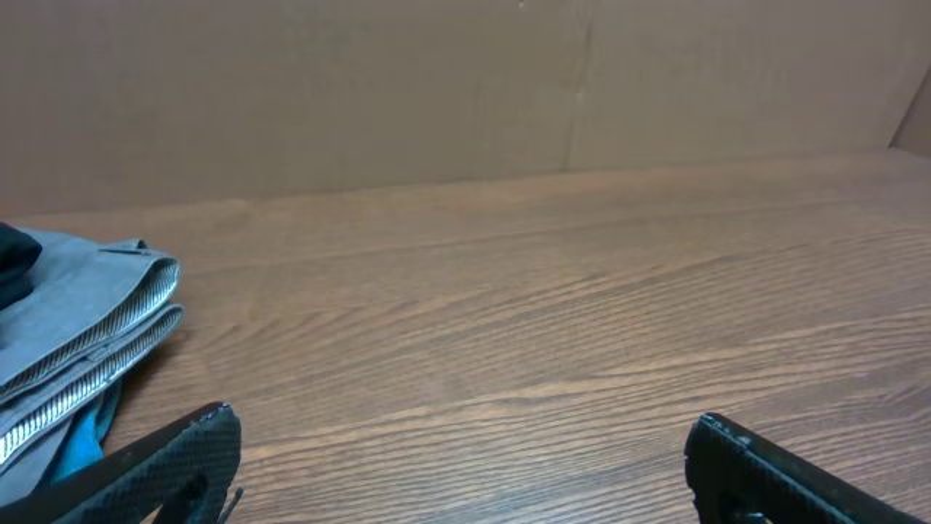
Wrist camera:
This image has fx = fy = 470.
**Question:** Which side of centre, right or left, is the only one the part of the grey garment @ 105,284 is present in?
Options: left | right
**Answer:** left

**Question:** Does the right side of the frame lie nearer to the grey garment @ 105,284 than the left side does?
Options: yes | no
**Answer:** no

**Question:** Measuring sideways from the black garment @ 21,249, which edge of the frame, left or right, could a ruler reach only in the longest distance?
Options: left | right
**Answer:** right

